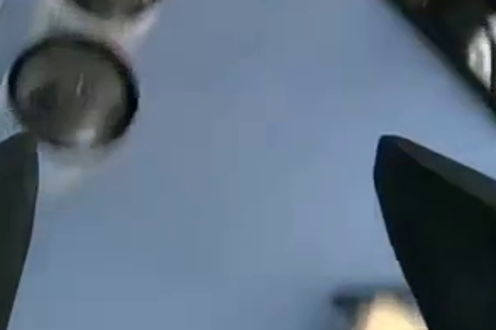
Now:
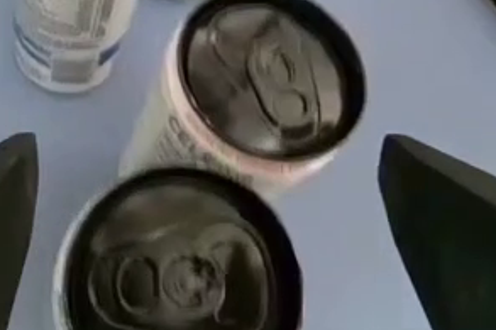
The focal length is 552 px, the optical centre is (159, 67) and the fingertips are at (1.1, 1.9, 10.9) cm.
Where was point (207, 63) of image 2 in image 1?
out of view
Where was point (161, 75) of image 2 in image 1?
out of view
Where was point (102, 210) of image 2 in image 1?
[17, 68]
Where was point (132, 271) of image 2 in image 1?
[42, 95]
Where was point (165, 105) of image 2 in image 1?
[46, 6]
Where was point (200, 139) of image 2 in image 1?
[72, 20]
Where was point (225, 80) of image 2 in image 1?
out of view
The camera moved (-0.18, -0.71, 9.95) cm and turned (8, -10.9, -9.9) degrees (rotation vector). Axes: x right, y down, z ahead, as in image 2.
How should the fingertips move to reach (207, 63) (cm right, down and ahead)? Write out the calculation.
Match in image 1: out of view, so can't triangulate
Depth ≈ 15.0 cm
Right of the camera = (x - centre x) · depth / focal length = (207 - 159) · 15.0 / 552 = 1.3 cm
Down from the camera = (y - centre y) · depth / focal length = (63 - 67) · 15.0 / 552 = -0.1 cm
Offset = (right, down, depth) - fingertips = (1.3, -0.1, 15.0) - (1.1, 1.9, 10.9) = (0.2, -2.0, 4.1) cm
Between the fingers? no
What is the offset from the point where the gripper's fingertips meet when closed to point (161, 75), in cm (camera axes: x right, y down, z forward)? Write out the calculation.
Match in image 1: out of view, so can't triangulate
Depth ≈ 15.8 cm
Right of the camera = (x - centre x) · depth / focal length = (161 - 159) · 15.8 / 552 = 0.1 cm
Down from the camera = (y - centre y) · depth / focal length = (75 - 67) · 15.8 / 552 = 0.2 cm
Offset = (right, down, depth) - fingertips = (0.1, 0.2, 15.8) - (1.1, 1.9, 10.9) = (-1.0, -1.7, 4.9) cm
Between the fingers? no
